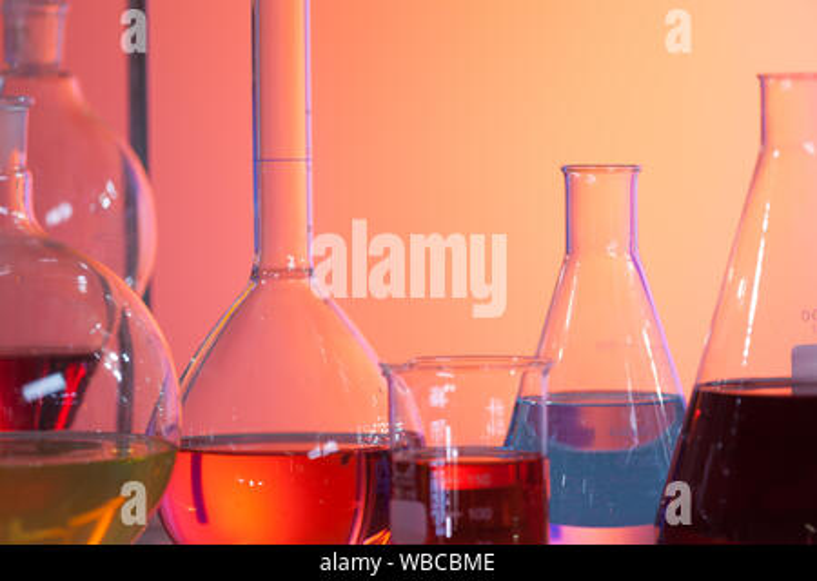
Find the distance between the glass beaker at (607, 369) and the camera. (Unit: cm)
82.1 cm.
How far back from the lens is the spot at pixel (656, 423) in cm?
80.4 cm.
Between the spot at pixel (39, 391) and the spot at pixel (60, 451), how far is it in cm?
2.7 cm.
